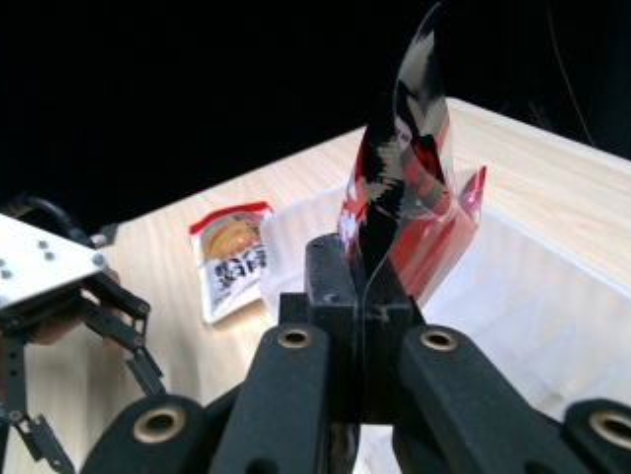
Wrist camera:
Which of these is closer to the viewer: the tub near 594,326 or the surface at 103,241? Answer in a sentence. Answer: Measured from the camera, the closer of the tub near 594,326 and the surface at 103,241 is the tub near 594,326.
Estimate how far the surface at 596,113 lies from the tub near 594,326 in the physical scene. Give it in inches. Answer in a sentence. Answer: The estimated distance from the surface at 596,113 to the tub near 594,326 is 51.0 inches.
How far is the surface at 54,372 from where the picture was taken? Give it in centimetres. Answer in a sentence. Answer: In this image, the depth of the surface at 54,372 is roughly 35.4 centimetres.
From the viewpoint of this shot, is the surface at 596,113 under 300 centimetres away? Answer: Yes.
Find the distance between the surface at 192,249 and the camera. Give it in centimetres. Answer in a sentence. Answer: Along the camera's viewing axis, the surface at 192,249 is 45.7 centimetres out.
